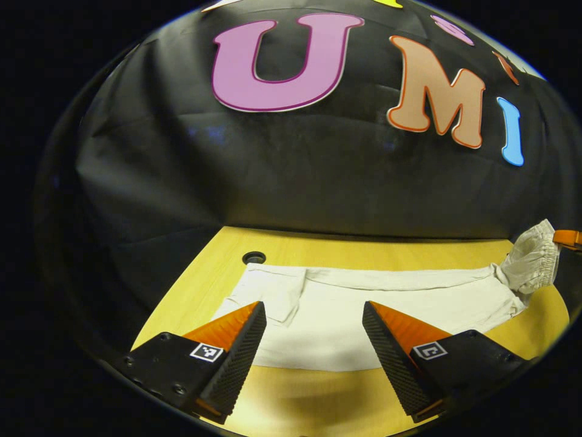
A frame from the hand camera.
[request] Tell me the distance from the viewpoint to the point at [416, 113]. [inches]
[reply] Looks like 10.7 inches.
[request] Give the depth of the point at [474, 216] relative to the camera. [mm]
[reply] Estimated at 364 millimetres.
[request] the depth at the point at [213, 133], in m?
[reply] I'd say 0.355 metres.
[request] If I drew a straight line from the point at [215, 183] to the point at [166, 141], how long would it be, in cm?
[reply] I'd say 18.0 centimetres.
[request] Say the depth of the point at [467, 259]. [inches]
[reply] Somewhere near 13.7 inches.
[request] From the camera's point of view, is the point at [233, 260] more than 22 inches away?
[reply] No
